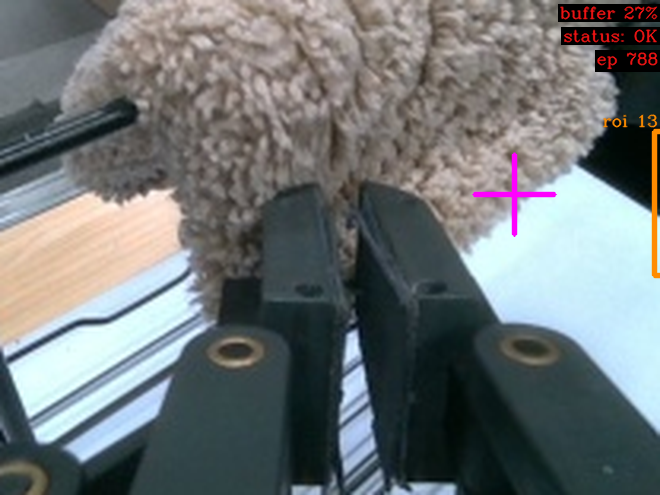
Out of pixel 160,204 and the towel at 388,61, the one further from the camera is pixel 160,204.
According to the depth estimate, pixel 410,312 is 7.8 centimetres from the camera.
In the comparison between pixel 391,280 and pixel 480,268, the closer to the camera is pixel 391,280.
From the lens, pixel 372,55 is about 12.6 centimetres away.
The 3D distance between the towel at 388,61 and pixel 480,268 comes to 33.7 centimetres.
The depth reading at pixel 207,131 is 9.7 centimetres.
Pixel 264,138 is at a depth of 10.0 centimetres.
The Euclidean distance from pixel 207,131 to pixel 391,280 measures 3.5 centimetres.
